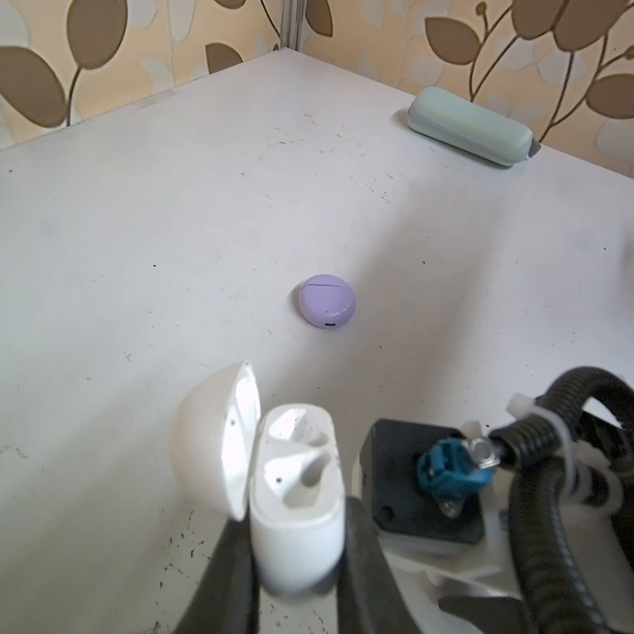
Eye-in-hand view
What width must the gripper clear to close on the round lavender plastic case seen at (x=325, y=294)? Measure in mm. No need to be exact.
47
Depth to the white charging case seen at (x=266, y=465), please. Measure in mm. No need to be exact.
78
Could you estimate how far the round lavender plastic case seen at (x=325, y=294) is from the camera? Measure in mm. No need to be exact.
300
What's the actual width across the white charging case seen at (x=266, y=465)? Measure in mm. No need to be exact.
30
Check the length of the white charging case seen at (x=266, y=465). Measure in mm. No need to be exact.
49
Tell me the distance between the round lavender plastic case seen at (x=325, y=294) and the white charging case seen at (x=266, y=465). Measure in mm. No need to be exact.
228
